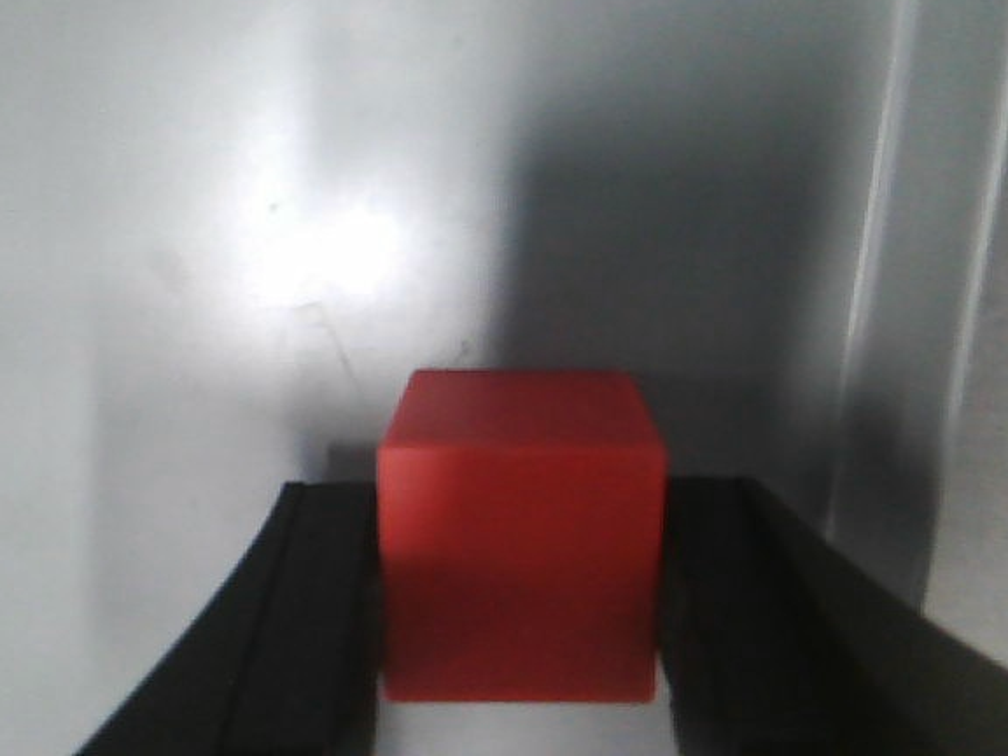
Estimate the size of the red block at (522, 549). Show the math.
Actual size ~ 4.5 cm
Endpoints: (522, 371), (522, 700)
Size in the image = 700 - 371 = 329 px
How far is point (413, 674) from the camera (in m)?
0.11
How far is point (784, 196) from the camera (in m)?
0.13
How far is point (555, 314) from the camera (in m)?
0.13
